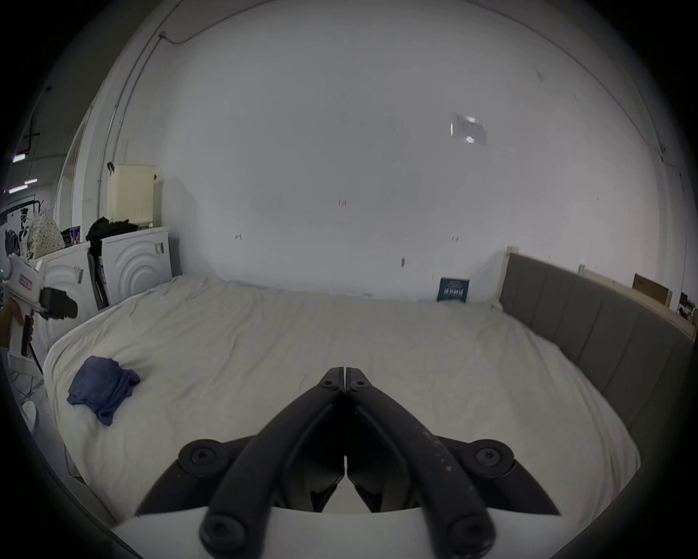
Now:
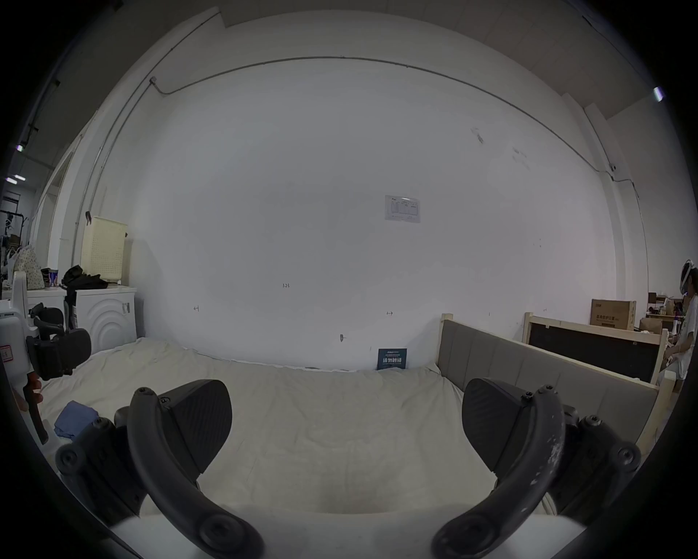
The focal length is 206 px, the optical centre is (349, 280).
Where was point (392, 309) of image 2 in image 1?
[457, 235]
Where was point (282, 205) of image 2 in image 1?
[335, 119]
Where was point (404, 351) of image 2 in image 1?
[466, 282]
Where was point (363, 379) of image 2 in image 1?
[428, 309]
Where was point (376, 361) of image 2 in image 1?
[437, 292]
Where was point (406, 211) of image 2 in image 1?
[472, 133]
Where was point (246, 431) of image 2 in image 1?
[307, 366]
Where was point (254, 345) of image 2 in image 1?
[305, 271]
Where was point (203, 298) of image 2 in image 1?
[245, 225]
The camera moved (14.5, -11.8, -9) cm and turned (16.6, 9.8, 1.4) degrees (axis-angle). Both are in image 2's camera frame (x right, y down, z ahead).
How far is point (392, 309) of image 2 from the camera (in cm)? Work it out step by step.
In image 1: (457, 235)
Lens distortion: too large to triangulate
Depth by eye ≈ 119.0 cm
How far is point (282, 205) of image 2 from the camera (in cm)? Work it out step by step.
In image 1: (335, 119)
Lens distortion: too large to triangulate
Depth by eye ≈ 116.5 cm
